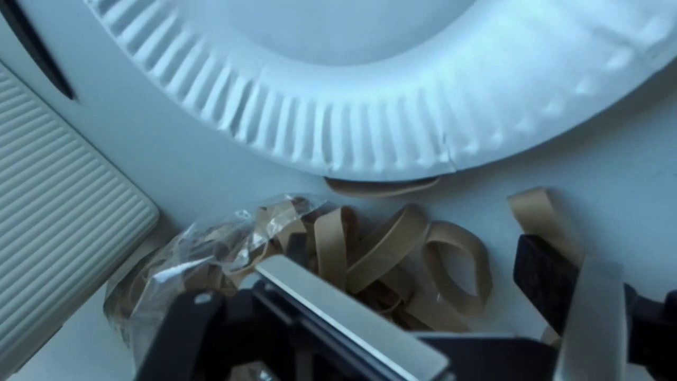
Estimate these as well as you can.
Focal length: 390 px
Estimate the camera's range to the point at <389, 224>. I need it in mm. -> 174 mm
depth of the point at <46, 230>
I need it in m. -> 0.26 m
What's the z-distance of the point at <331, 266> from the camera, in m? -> 0.17 m
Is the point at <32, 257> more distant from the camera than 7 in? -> Yes
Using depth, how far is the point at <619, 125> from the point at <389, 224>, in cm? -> 9 cm
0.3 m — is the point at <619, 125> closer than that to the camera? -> Yes
